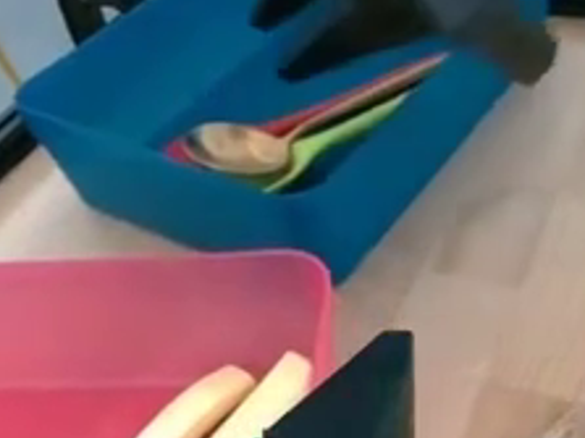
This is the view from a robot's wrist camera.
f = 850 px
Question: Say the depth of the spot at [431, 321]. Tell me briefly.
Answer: The range from the camera to the spot at [431, 321] is 36.8 centimetres.

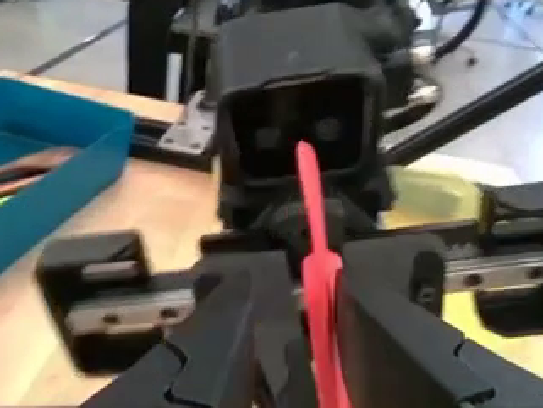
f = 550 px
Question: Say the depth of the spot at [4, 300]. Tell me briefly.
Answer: The range from the camera to the spot at [4, 300] is 40.2 centimetres.

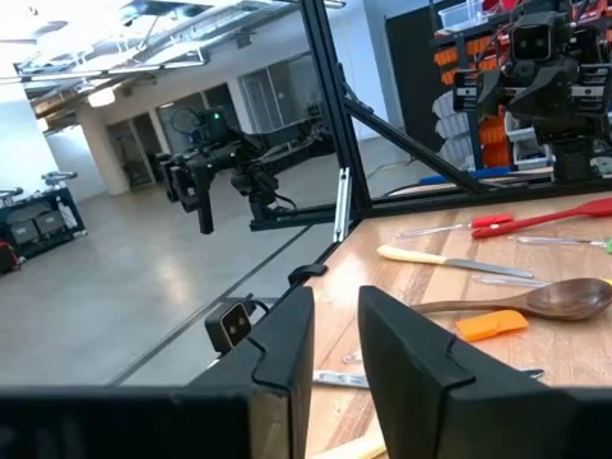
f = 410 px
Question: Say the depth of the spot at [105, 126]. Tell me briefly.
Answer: The range from the camera to the spot at [105, 126] is 540.6 centimetres.

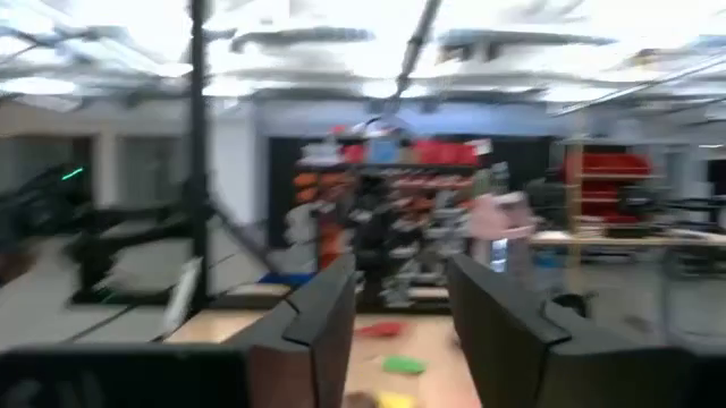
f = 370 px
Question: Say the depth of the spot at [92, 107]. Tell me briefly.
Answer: The range from the camera to the spot at [92, 107] is 421.1 centimetres.

